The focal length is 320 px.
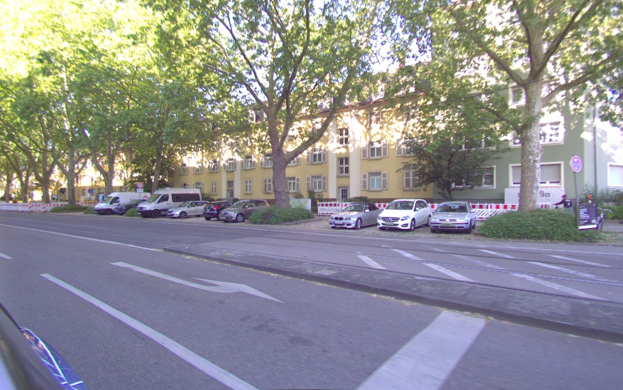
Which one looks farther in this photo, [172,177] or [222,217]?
[172,177]

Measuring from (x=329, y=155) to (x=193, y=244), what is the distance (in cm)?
2419

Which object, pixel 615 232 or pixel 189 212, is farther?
pixel 189 212

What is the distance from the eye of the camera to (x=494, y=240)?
12552 millimetres

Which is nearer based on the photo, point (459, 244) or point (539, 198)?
point (459, 244)

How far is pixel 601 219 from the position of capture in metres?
11.8

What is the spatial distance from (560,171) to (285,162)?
19.0 m

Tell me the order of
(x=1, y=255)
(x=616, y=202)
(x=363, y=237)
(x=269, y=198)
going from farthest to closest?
(x=269, y=198) → (x=616, y=202) → (x=363, y=237) → (x=1, y=255)

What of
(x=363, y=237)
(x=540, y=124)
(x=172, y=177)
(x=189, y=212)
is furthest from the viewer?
(x=172, y=177)

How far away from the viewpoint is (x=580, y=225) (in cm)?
1165

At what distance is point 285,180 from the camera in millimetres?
22431

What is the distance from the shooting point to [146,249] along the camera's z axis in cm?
953

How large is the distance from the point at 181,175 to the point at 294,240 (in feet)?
138

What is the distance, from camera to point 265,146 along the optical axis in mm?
31590

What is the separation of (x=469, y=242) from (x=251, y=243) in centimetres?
757

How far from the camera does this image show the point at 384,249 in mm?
9451

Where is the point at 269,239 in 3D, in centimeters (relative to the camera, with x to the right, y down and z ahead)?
(-139, 165, 1201)

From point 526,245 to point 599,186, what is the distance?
44.7 feet

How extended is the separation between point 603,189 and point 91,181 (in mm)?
77973

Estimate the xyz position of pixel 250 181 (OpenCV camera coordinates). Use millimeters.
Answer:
(-7080, -1449, 40386)

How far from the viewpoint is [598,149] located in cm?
2180

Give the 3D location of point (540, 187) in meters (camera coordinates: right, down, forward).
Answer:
(10.29, -0.26, 14.26)

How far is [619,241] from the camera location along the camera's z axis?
37.1ft
